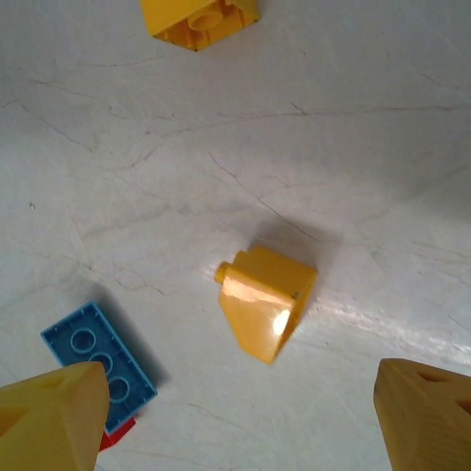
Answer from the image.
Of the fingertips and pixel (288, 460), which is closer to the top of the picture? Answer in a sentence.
The fingertips are nearer the top of the picture than pixel (288, 460).
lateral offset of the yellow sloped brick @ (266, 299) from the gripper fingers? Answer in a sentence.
The side offset from the fingertips to the yellow sloped brick @ (266, 299) works out to 1.0 centimetres to the right.
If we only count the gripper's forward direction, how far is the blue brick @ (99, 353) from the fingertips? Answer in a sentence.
Looking down the gripper's axis, the fingertips are behind the blue brick @ (99, 353) by 9.1 centimetres.
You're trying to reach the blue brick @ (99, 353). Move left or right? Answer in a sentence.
With respect to the fingers, the blue brick @ (99, 353) is located on the left.
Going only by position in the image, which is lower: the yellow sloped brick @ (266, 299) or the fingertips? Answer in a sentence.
The fingertips are lower in the image.
